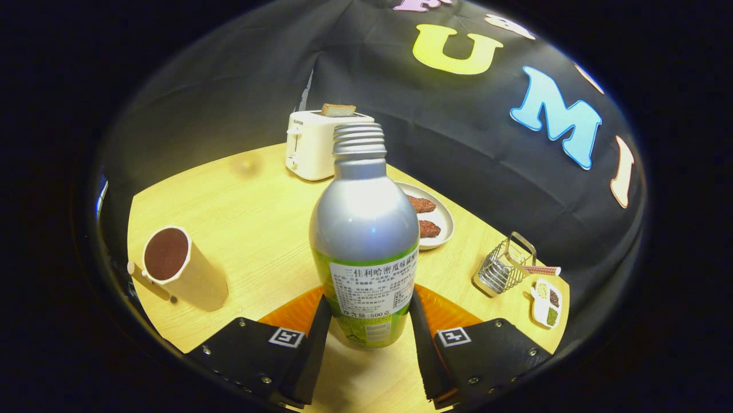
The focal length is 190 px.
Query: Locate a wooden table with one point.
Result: (252, 212)
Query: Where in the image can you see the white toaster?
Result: (312, 143)
